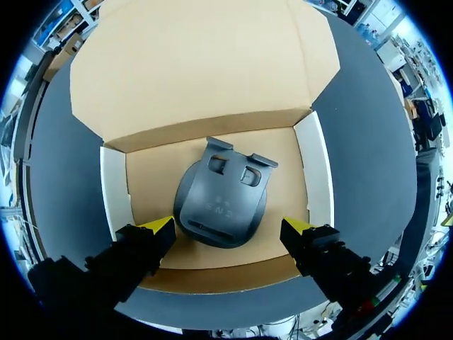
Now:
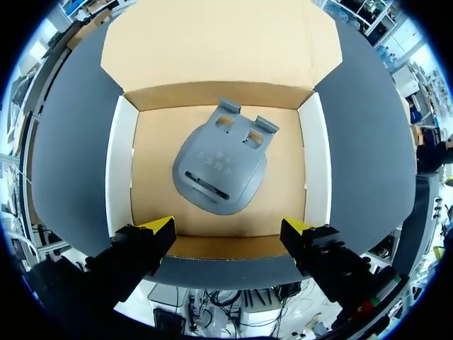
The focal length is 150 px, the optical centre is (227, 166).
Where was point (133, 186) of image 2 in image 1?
hidden
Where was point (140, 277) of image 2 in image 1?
on the gripper
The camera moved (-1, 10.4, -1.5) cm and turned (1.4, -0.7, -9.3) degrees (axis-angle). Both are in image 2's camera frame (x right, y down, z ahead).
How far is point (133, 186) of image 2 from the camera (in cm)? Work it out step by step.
Match in image 1: hidden, so can't triangulate
Depth by eye ≈ 13.5 cm
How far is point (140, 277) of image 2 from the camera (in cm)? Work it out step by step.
Match in image 1: it moves with the camera, so can't triangulate
Depth by eye ≈ 4.7 cm
